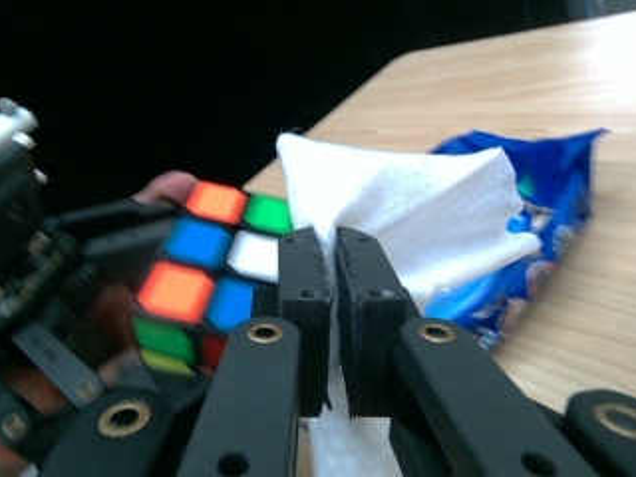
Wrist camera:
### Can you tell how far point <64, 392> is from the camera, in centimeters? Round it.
12 cm.

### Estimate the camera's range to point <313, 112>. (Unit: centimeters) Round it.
129 cm.

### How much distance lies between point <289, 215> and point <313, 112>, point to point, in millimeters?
1219 mm.

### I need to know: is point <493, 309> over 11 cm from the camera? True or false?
True.

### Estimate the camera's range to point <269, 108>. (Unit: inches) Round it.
47 in.

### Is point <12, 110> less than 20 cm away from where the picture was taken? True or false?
True.

